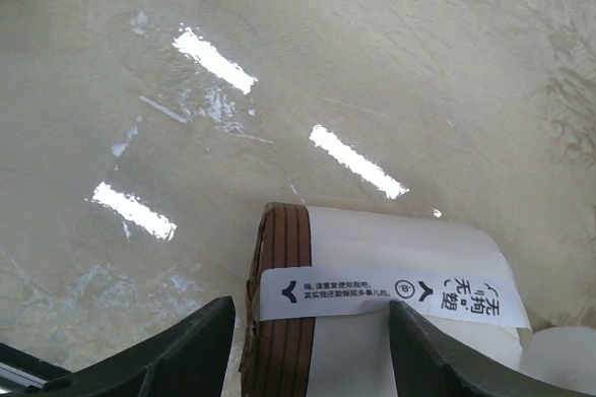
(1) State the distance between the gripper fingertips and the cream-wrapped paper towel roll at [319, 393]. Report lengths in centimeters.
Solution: 2.9 centimeters
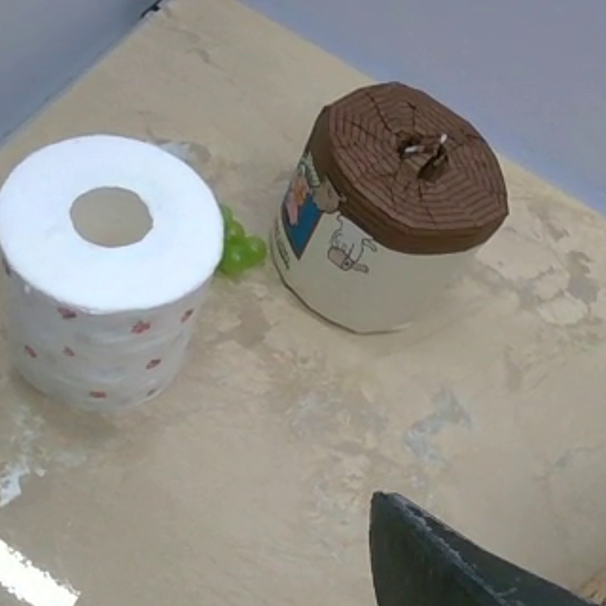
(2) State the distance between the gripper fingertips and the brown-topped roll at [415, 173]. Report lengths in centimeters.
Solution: 32.7 centimeters
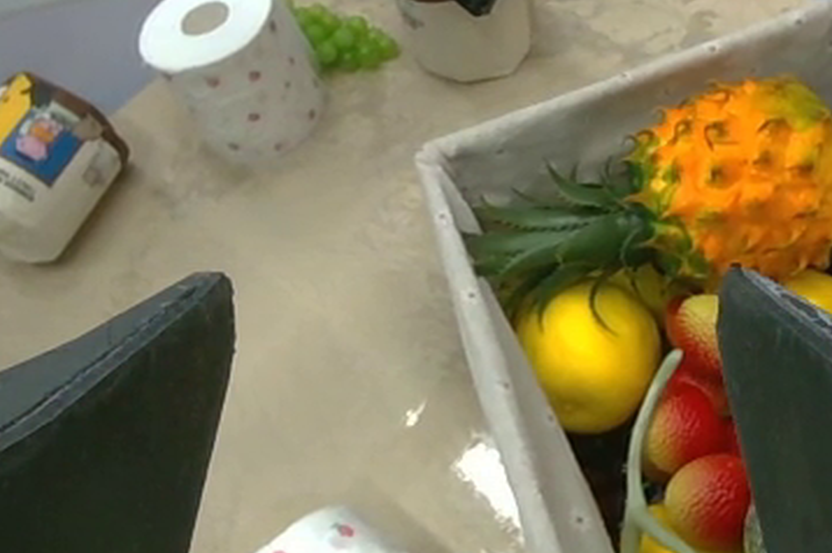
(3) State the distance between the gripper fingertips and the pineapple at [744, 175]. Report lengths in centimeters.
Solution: 27.9 centimeters
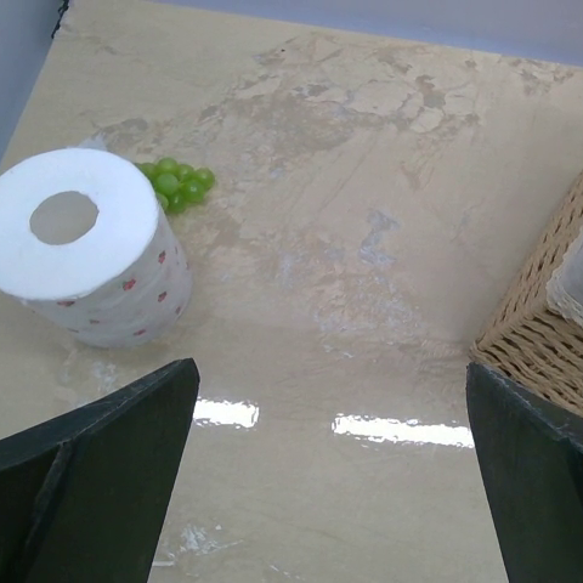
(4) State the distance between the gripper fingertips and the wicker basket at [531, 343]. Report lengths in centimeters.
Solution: 22.9 centimeters
